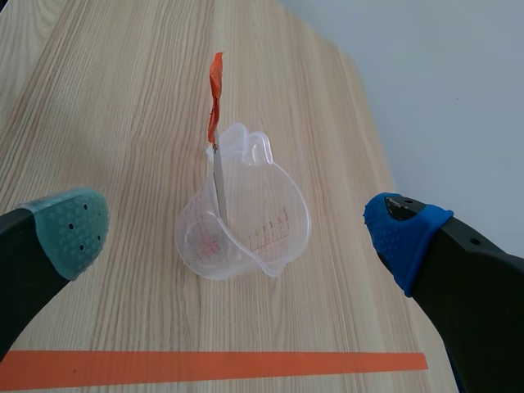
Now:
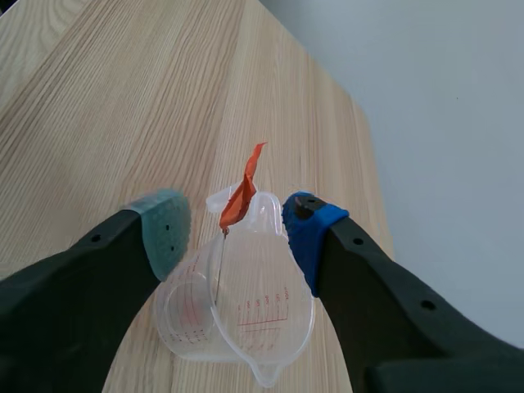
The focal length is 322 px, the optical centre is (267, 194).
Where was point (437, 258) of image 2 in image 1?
[445, 194]
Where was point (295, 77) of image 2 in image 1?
[277, 35]
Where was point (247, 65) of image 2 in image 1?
[227, 29]
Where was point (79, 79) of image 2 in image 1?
[77, 59]
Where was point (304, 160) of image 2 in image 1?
[295, 111]
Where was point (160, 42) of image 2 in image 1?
[142, 18]
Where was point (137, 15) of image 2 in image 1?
out of view
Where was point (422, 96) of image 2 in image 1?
[409, 35]
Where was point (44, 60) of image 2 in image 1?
[44, 47]
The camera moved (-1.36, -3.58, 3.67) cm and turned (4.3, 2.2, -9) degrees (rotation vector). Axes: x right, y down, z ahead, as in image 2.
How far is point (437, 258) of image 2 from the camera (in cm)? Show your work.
In image 1: (445, 194)
Lens distortion: small
With the camera's turn undone = (445, 194) rotated by (-4.3, -2.2, 9) degrees = (426, 244)
Parallax in y = 244 - 258 = -14 px
Pixels from centre = 244 - 194 = 50 px
Depth = (focal length * move down - pixels from centre * move ahead) / parallax = (322 * (-3.58) - 50 * 3.67) / (-14) = (-1152.76 - 183.5) / (-14) = -1336.26 / (-14) = 95.4 cm
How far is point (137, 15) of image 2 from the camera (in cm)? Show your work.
In image 1: out of view, so can't triangulate
Depth by eye: about 34.9 cm
